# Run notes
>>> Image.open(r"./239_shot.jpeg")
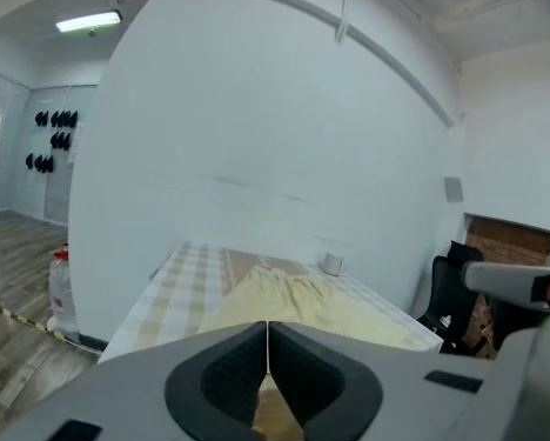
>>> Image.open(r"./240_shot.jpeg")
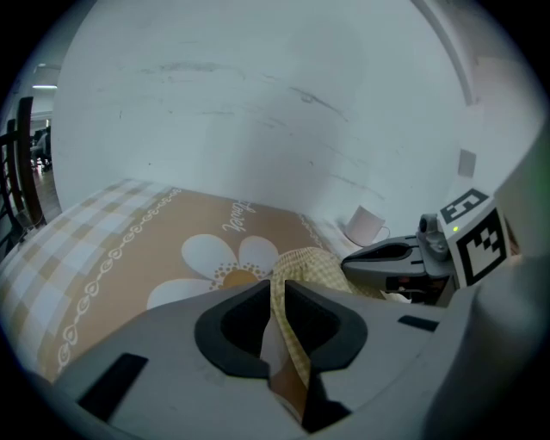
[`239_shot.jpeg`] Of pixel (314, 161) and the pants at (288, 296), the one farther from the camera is pixel (314, 161).
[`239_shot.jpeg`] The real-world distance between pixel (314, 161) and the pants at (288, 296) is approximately 59.2 centimeters.
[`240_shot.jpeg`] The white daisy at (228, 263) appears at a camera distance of 15.1 centimeters.
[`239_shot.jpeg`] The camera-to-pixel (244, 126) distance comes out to 67.1 centimeters.
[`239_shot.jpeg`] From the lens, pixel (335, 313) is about 39.9 centimeters away.
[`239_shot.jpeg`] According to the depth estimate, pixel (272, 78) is 67.2 centimeters from the camera.
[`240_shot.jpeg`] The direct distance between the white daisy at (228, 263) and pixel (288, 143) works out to 26.8 centimeters.
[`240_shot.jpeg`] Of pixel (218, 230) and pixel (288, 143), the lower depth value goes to pixel (218, 230).
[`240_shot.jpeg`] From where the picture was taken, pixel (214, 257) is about 15.1 centimeters away.
